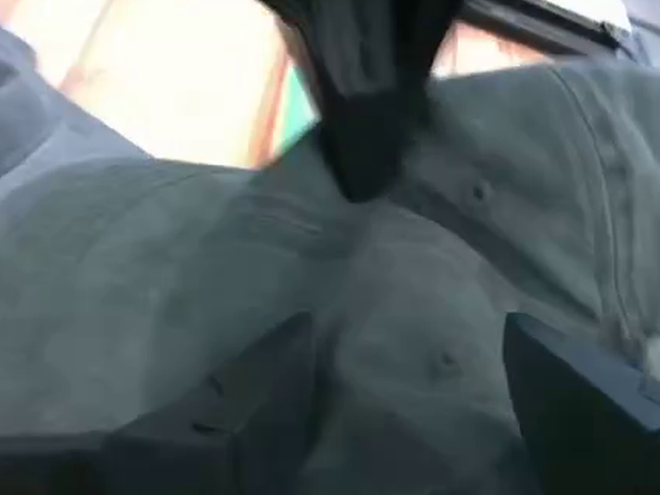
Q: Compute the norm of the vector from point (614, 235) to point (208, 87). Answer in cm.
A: 31.5
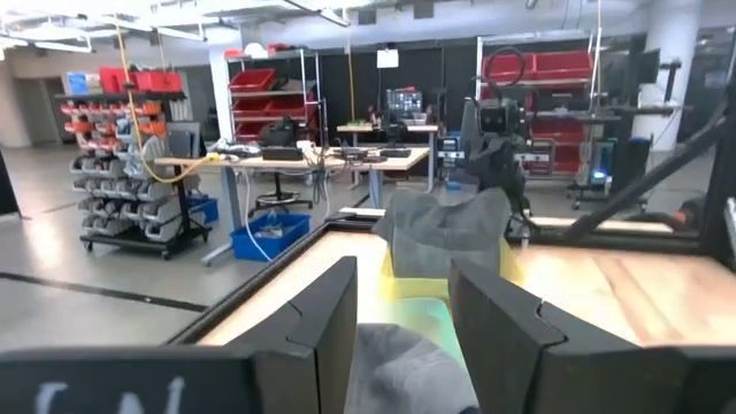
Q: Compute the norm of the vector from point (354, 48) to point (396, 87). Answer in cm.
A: 80.9
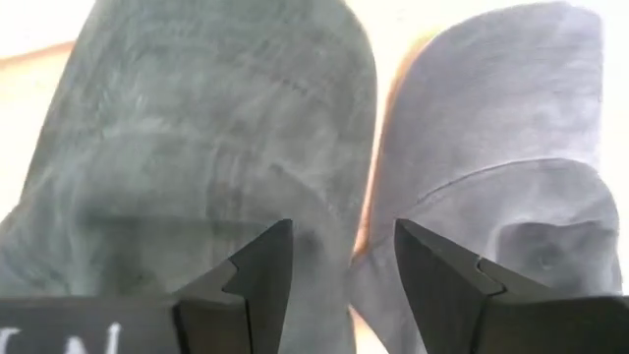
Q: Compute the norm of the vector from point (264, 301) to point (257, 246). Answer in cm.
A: 1.7
